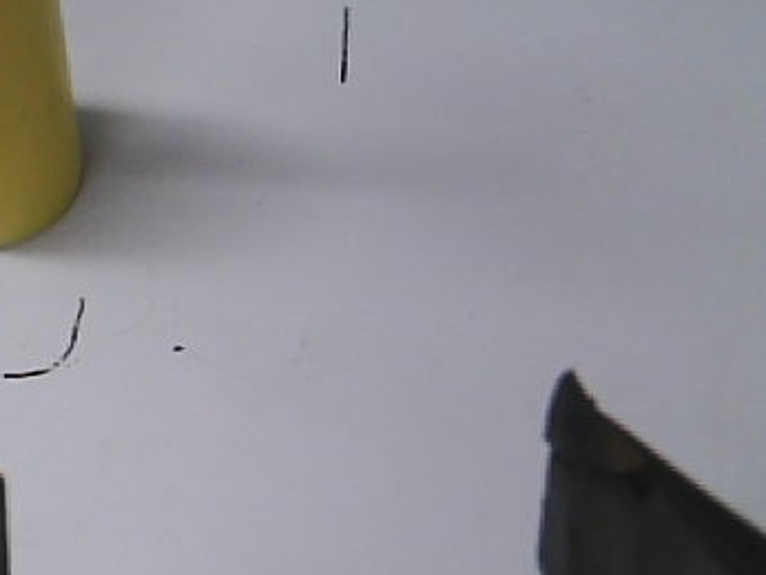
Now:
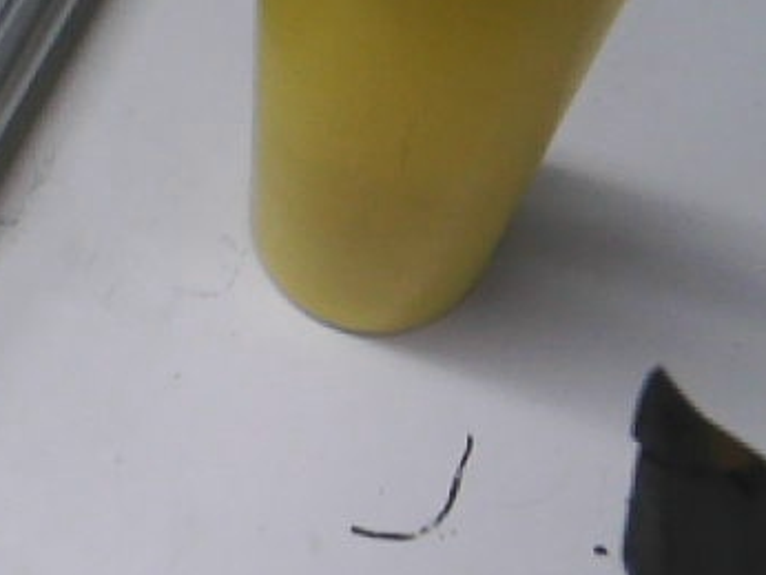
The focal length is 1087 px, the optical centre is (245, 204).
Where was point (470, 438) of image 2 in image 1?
[82, 299]
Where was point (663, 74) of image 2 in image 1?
[189, 36]
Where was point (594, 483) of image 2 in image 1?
[171, 308]
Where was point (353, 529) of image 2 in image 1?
[5, 376]
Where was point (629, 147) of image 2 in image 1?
[171, 88]
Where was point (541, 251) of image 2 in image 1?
[118, 168]
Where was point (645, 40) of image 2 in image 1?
[174, 16]
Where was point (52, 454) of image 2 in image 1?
out of view
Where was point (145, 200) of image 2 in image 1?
out of view
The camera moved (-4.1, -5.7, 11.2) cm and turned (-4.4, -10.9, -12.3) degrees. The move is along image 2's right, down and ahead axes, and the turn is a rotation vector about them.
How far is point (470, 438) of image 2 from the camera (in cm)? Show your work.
Same point in image 1: (82, 299)
Lens distortion: small
Corrected for the turn = (82, 299) rotated by (4.4, 10.9, 12.3) degrees = (281, 201)
Parallax in y = 201 - 438 = -237 px
Pixels from centre = 201 - 204 = -3 px
Depth = (focal length * move down - pixels from centre * move ahead) / parallax = (1087 * (-5.7) - (-3) * 11.2) / (-237) = (-6195.9 - (-33.6)) / (-237) = -6162.3 / (-237) = 26.0 cm
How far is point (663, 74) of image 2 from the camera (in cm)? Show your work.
Same point in image 1: (189, 36)
Lens distortion: small
Corrected for the turn = (189, 36) rotated by (4.4, 10.9, 12.3) degrees = (444, -39)
Parallax in x = 444 - 663 = -219 px
Pixels from centre = 444 - 245 = 199 px
Depth = (focal length * move right - pixels from centre * move ahead) / parallax = (1087 * (-4.1) - 199 * 11.2) / (-219) = (-4456.7 - 2228.8) / (-219) = -6685.5 / (-219) = 30.5 cm
